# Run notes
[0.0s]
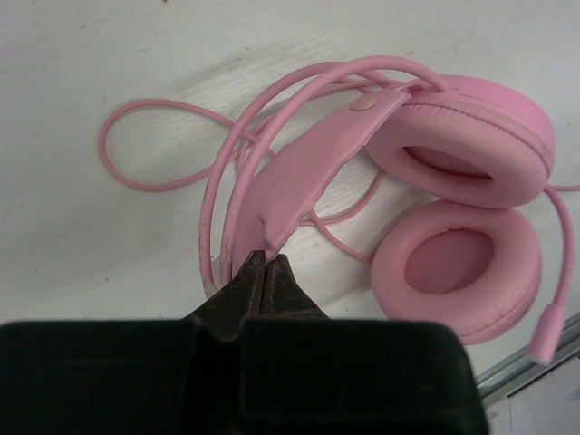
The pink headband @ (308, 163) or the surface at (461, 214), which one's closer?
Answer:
the pink headband @ (308, 163)
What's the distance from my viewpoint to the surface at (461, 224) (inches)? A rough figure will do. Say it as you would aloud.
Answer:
ten inches
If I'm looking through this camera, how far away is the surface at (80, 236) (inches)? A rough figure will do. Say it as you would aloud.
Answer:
nine inches
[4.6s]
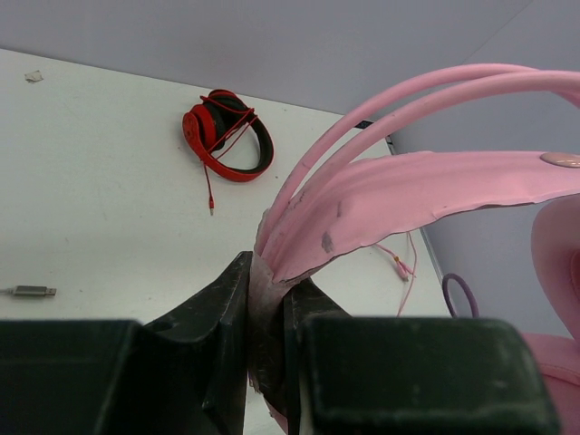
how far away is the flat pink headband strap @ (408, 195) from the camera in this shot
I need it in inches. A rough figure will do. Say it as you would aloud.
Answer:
four inches
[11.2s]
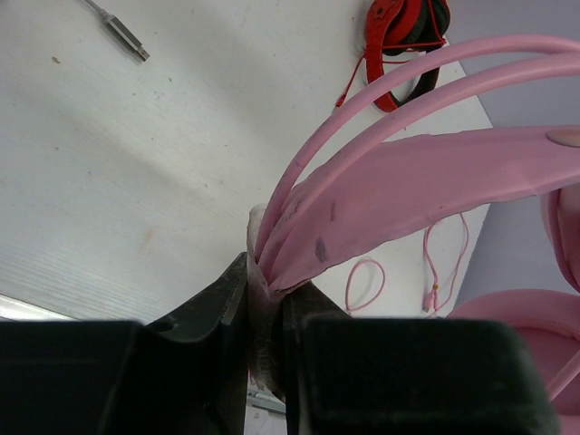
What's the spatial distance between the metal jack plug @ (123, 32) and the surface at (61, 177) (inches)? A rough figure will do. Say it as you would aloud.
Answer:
six inches
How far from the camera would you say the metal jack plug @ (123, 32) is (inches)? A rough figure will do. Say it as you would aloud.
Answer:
thirteen inches
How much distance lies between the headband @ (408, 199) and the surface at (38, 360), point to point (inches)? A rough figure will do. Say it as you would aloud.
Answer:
three inches
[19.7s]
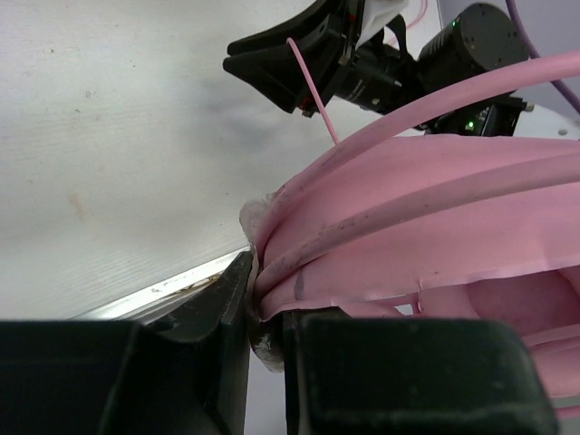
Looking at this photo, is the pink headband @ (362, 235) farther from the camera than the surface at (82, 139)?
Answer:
no
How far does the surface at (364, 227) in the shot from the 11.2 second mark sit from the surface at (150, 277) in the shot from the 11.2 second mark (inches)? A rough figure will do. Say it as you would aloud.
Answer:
fourteen inches
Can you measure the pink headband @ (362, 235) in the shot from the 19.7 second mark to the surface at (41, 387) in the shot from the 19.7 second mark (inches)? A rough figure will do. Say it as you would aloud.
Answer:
three inches
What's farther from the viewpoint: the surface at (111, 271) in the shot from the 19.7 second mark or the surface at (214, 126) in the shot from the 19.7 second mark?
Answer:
the surface at (214, 126) in the shot from the 19.7 second mark
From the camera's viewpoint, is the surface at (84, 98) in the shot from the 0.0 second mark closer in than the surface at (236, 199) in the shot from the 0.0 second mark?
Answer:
no
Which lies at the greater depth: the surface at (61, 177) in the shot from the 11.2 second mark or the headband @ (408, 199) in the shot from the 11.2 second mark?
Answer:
the surface at (61, 177) in the shot from the 11.2 second mark
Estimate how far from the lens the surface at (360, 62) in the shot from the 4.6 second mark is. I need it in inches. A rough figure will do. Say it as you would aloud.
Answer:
thirty-two inches
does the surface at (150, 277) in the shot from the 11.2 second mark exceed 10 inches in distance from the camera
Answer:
yes
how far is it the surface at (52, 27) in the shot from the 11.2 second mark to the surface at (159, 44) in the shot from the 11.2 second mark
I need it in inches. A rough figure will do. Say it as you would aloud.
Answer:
four inches
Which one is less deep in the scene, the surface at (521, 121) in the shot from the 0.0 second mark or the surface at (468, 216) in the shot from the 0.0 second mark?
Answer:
the surface at (521, 121) in the shot from the 0.0 second mark
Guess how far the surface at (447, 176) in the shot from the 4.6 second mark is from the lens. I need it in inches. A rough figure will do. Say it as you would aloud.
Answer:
four inches
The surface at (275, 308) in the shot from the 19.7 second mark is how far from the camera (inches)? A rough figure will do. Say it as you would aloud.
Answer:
four inches
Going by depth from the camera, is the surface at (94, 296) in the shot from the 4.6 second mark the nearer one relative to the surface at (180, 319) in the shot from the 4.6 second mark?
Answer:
no
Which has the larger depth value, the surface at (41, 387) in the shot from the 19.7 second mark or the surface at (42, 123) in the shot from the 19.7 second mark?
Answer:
the surface at (42, 123) in the shot from the 19.7 second mark
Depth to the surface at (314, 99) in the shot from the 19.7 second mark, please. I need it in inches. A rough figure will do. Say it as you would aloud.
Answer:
thirteen inches
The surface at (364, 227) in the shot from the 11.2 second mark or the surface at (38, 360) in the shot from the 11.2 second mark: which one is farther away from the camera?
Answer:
the surface at (364, 227) in the shot from the 11.2 second mark
